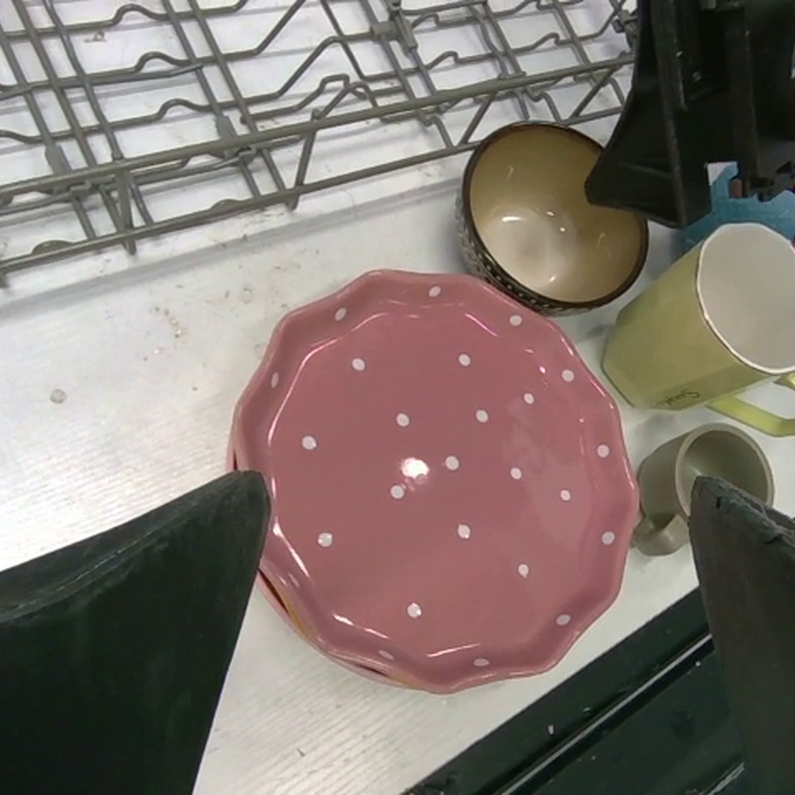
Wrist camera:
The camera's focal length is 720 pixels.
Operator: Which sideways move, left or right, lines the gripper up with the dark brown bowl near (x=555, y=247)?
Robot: Right.
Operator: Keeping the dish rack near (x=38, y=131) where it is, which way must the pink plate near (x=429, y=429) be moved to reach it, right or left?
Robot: Left.
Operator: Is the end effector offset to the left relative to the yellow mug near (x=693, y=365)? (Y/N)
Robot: Y.
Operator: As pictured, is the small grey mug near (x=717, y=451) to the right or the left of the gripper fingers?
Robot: Right.
